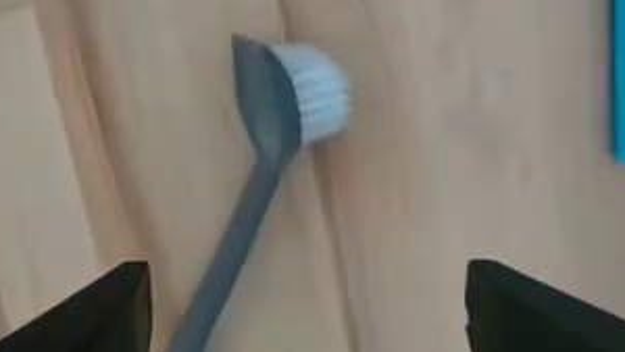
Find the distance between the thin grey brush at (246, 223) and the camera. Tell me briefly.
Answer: 26.7 centimetres, roughly.
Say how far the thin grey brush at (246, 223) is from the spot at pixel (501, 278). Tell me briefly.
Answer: Approximately 17.5 centimetres.
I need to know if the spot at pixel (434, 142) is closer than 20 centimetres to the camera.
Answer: no
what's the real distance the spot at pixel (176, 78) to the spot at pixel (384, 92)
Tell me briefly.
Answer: About 8.2 centimetres.
